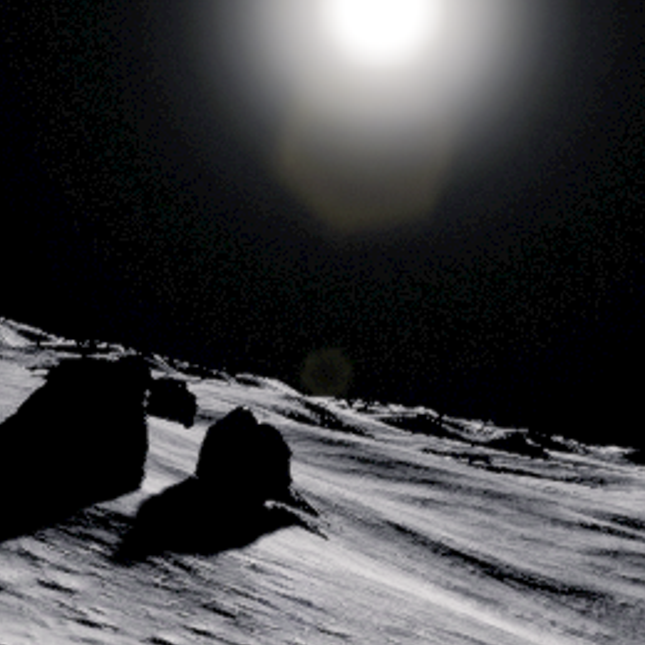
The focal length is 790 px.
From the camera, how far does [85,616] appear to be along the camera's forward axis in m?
18.9

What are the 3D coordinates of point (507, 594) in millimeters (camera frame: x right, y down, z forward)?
(15766, 23798, 64847)

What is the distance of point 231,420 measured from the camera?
4804cm

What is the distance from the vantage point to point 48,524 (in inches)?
1060

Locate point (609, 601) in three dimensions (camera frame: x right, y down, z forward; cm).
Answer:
(2781, 2776, 7369)

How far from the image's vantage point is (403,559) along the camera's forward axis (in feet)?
197

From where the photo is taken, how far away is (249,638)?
66.3ft

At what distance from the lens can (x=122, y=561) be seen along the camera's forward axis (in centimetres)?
2491

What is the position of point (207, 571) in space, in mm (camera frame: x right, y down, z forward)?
(-4052, 8914, 26397)

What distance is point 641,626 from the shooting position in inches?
2639

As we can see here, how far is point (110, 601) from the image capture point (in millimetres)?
20577

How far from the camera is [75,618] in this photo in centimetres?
1858
